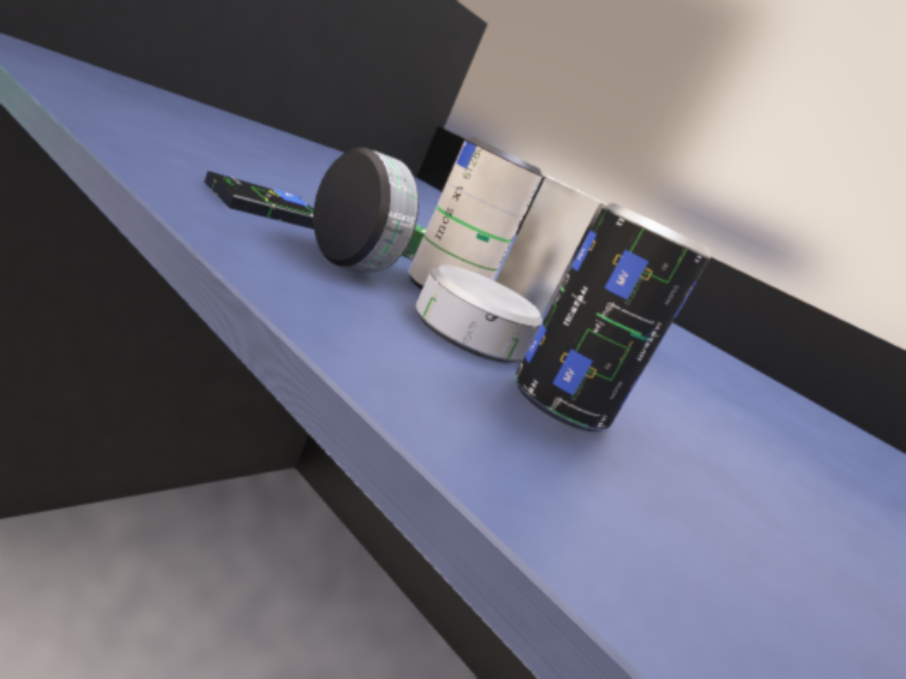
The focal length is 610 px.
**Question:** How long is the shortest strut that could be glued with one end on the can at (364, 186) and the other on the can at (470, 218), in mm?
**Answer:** 39

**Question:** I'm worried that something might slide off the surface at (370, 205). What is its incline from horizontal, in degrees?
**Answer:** 90

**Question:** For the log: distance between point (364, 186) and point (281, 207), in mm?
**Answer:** 102

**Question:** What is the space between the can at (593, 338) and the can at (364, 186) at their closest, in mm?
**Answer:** 115

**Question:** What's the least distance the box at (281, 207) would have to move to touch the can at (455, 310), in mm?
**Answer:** 130

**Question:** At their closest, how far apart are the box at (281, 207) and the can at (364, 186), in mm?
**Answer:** 38

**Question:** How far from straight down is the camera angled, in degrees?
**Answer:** 73

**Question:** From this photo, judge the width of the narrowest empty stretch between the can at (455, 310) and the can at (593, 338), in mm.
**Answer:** 12

